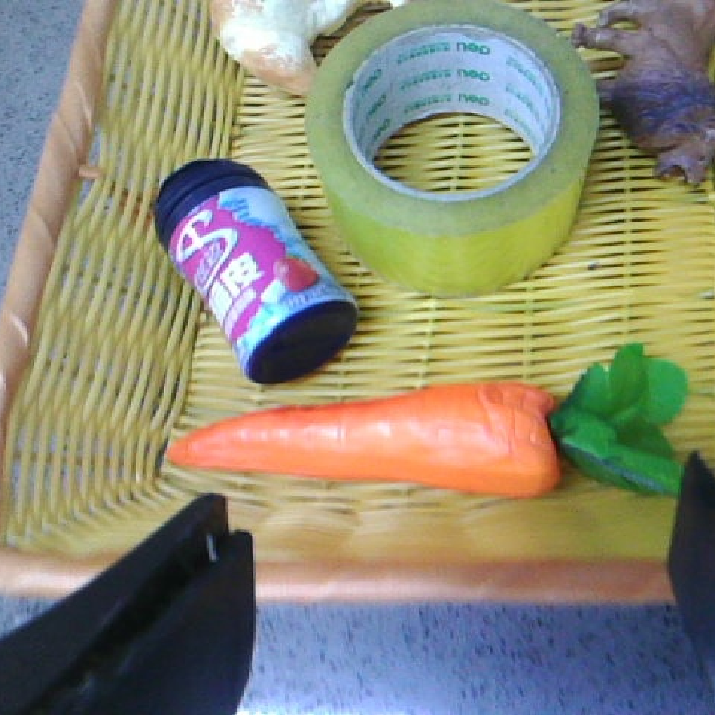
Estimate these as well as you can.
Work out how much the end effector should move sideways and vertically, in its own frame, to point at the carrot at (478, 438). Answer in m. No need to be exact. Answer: 0.01m to the right and 0.04m down
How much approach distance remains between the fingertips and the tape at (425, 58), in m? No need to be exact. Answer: 0.23m
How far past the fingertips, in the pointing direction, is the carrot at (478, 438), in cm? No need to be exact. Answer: 11cm
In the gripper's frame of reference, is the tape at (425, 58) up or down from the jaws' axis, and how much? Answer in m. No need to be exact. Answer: 0.07m up
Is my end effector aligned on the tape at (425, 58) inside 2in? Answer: nope
